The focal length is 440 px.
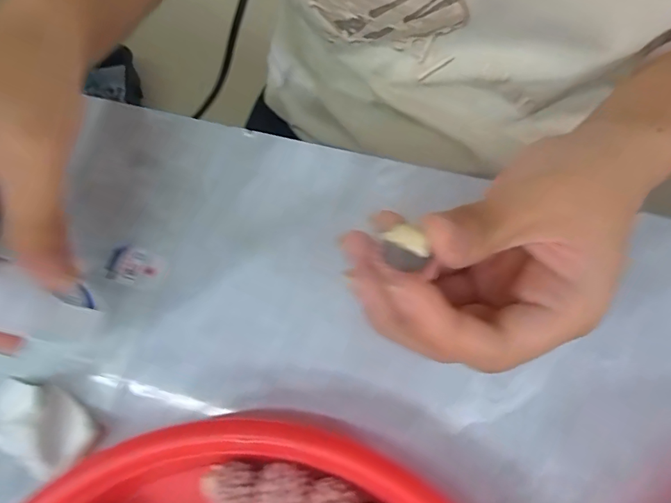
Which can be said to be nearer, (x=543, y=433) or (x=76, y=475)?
(x=76, y=475)

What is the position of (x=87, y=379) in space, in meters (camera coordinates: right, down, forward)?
(-0.111, 0.057, 0.197)

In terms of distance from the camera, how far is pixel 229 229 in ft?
0.709

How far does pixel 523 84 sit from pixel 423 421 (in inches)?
8.01

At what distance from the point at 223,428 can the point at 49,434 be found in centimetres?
8.1

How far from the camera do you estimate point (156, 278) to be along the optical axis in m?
0.211

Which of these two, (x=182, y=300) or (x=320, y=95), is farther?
(x=320, y=95)

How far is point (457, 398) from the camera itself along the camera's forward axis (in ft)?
0.623

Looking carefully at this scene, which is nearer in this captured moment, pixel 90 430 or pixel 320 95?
pixel 90 430

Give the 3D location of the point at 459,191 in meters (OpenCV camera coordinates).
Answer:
(0.060, -0.029, 0.213)

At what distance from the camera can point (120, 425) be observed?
0.630 ft

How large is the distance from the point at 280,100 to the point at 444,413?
302mm

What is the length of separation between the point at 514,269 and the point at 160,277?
158 millimetres

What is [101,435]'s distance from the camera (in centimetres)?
18.8

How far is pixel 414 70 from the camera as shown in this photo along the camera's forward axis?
0.985 feet

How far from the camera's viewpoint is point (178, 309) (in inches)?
8.11

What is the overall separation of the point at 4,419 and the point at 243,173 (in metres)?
0.151

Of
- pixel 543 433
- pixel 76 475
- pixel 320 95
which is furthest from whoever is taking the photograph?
pixel 320 95

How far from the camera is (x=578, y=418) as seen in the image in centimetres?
18.4

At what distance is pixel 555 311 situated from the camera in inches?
5.61

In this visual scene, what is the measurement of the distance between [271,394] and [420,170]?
5.06 inches

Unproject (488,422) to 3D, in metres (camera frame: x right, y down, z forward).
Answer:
(0.065, 0.073, 0.188)

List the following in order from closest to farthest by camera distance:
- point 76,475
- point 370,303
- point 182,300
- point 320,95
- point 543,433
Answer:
point 370,303 < point 76,475 < point 543,433 < point 182,300 < point 320,95
